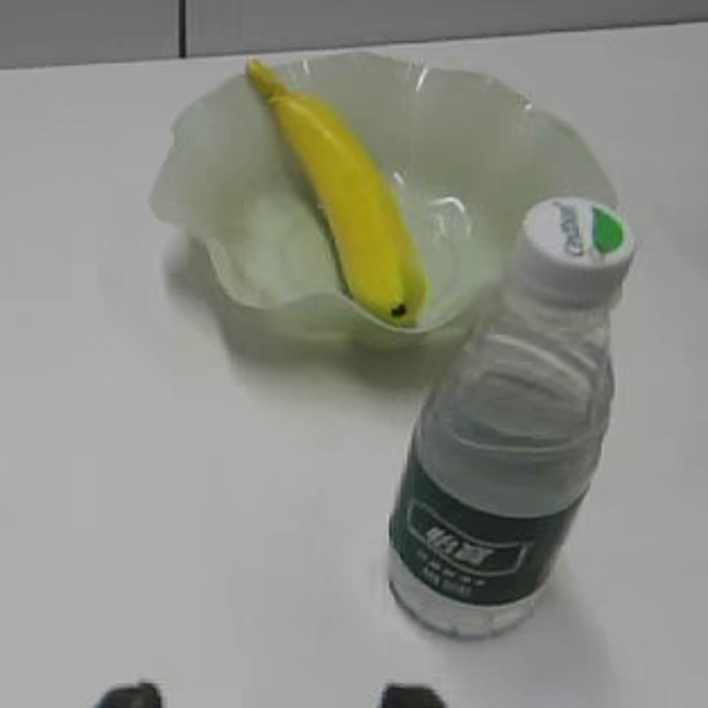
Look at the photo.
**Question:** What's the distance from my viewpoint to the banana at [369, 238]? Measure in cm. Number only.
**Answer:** 50

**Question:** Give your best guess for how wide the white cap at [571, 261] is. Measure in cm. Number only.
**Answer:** 3

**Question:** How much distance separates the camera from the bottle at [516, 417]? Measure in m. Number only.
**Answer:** 0.33

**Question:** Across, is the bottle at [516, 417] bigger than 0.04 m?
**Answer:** Yep.

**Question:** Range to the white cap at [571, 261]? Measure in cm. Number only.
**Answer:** 30

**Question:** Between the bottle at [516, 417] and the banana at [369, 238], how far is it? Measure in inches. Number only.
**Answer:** 8

